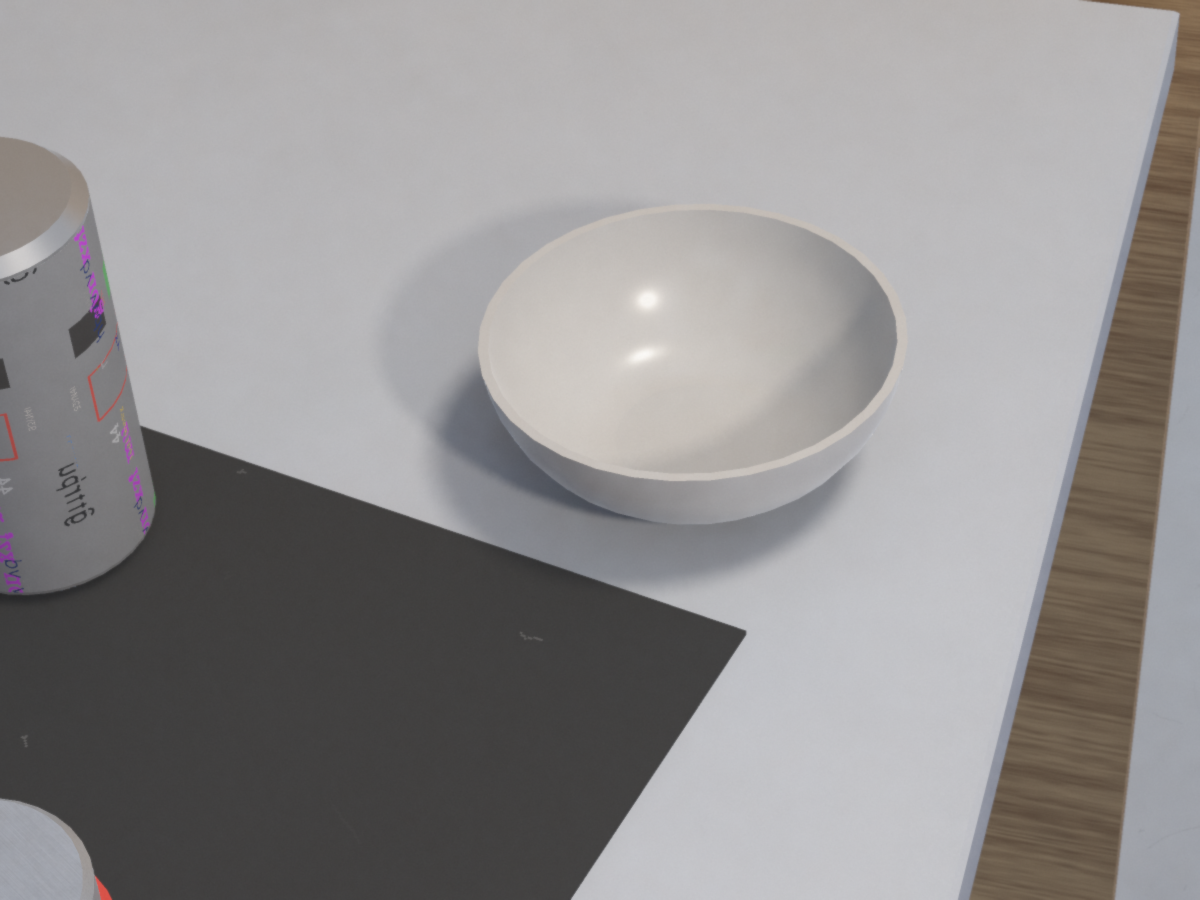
In three-dimensional space, how far apart are the spot at x=891, y=604 and the bowl at x=693, y=360? 117 mm
Checking: how far is the spot at x=338, y=274 from the spot at x=732, y=375? 143 mm
please estimate depth for the bowl at x=693, y=360 874 mm
Which is at a greater distance from the camera, the spot at x=891, y=604 or the spot at x=338, y=274? the spot at x=338, y=274
Find the distance between the spot at x=732, y=375 and the camera. 869 mm
How much distance lies between the spot at x=799, y=693 and the spot at x=631, y=442, point to point? 111 mm
Say the depth of the spot at x=799, y=693. 776 mm
